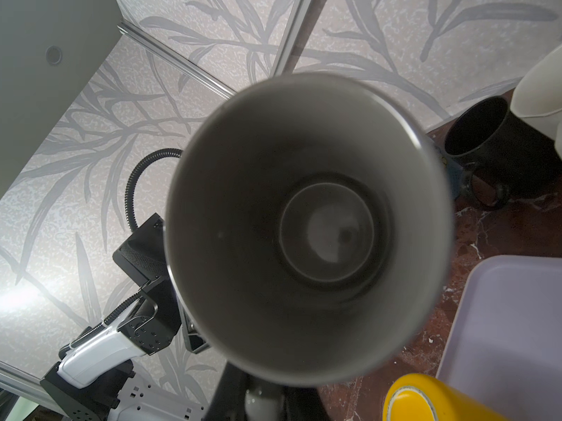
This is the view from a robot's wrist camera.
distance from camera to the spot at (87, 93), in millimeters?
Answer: Depth: 736 mm.
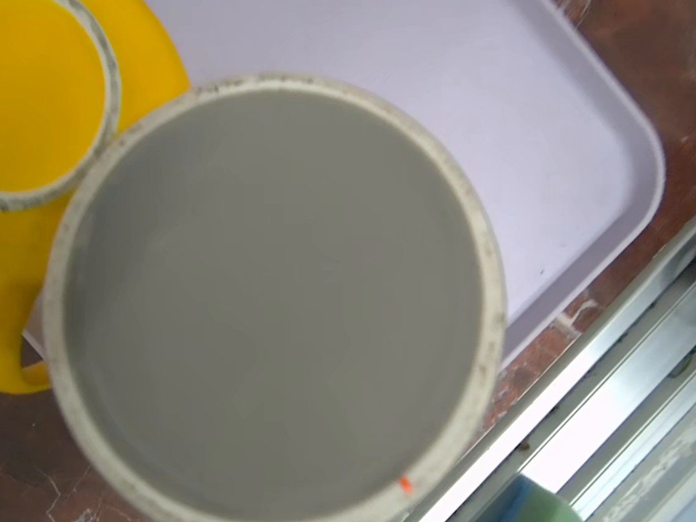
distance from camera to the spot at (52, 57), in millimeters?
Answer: Depth: 92 mm.
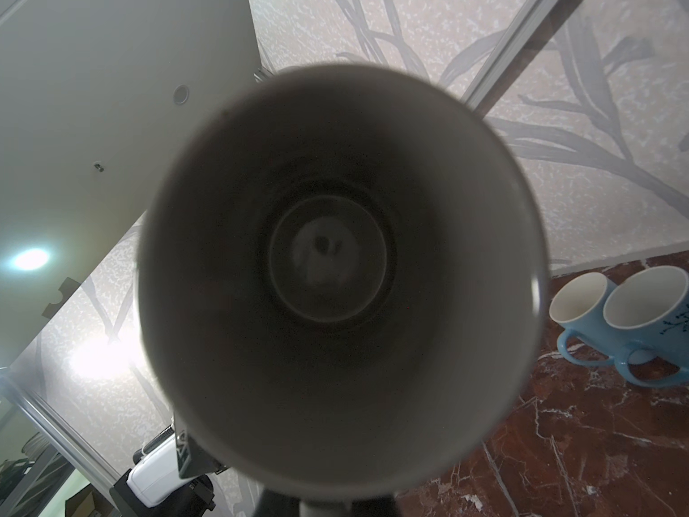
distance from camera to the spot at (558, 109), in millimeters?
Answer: Depth: 492 mm.
